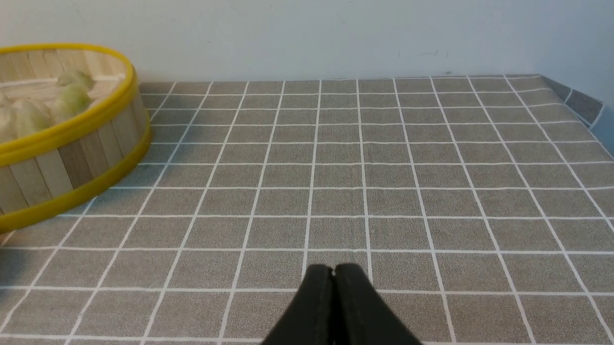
When pixel (494, 299) and pixel (599, 53) are compared by camera distance, the farther is pixel (599, 53).
When pixel (77, 271) and pixel (389, 104) are compared by camera distance, the farther is pixel (389, 104).
When pixel (566, 26) and pixel (487, 155) are compared by camera distance, the farther is pixel (566, 26).
Looking through the camera, pixel (0, 141) is about 43cm away.
A straight line from pixel (77, 271) to pixel (389, 104) would be 36cm long.
Pixel (494, 299) and pixel (0, 141) are 44cm apart.
Between pixel (599, 53) and pixel (566, 26), the distance is 6cm.
